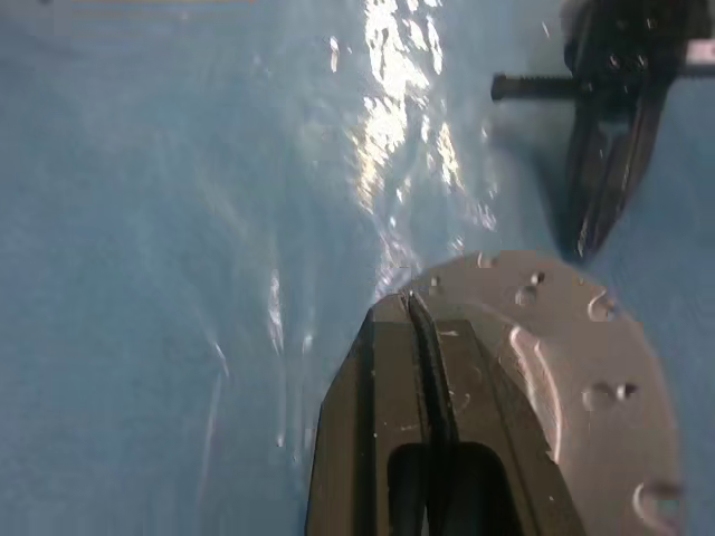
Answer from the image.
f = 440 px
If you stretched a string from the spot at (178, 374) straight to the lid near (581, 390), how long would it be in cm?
13.4
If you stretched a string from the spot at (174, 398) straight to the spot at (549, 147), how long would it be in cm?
19.4
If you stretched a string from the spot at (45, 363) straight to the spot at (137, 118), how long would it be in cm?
12.7
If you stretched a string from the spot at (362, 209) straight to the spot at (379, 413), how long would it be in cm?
14.5
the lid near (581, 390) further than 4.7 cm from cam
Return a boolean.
true
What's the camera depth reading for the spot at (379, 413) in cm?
6.2
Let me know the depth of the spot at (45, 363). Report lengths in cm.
16.5
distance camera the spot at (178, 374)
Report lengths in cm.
16.3
